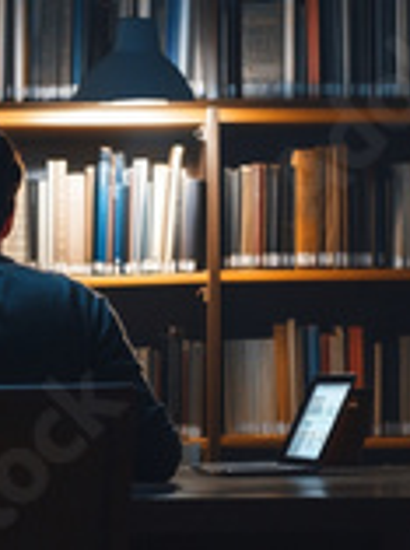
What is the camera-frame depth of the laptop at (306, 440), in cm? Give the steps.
Opposite edges: (193, 466), (365, 431)
Physical size across the line of sight ≈ 28.0 cm
Size in the image = √((365 − 193)² + (466 − 431)²) = 176 px
Focal length ≈ 1650 px
Distance = focal length × physical size / size in the image = 1650 × 28.0 / 176 = 262.5 cm
